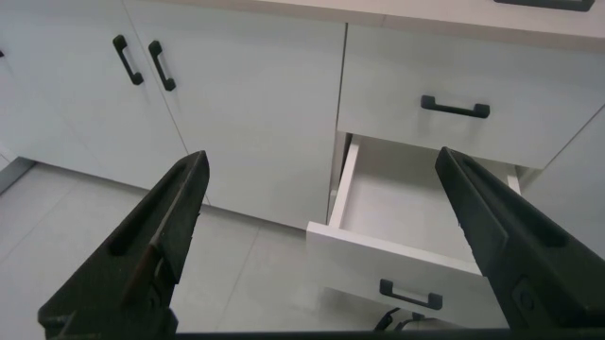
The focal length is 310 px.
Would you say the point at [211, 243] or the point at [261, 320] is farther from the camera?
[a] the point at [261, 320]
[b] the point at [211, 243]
[b] the point at [211, 243]
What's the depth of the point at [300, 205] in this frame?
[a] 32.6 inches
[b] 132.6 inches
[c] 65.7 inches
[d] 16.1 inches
[a] 32.6 inches
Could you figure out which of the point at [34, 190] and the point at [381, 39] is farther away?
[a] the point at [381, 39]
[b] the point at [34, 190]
[b] the point at [34, 190]
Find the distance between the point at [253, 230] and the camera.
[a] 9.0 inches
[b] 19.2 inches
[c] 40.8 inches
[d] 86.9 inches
[c] 40.8 inches
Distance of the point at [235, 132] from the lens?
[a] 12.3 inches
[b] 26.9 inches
[b] 26.9 inches
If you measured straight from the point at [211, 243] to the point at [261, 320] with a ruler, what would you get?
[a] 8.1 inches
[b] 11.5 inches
[b] 11.5 inches
